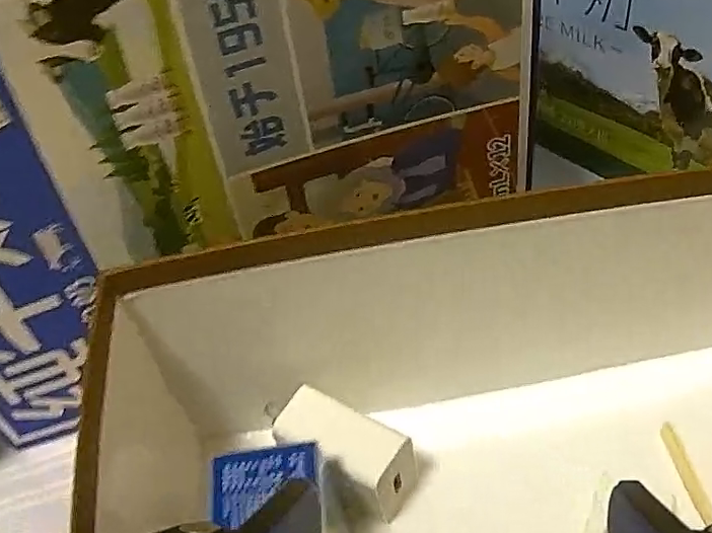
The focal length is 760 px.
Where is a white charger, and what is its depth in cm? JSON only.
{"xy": [373, 455], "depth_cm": 28.4}
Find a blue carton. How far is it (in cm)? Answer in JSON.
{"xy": [272, 25], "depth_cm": 23.2}
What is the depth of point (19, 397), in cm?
30.5
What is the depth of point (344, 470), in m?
0.28
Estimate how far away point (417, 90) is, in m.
0.28
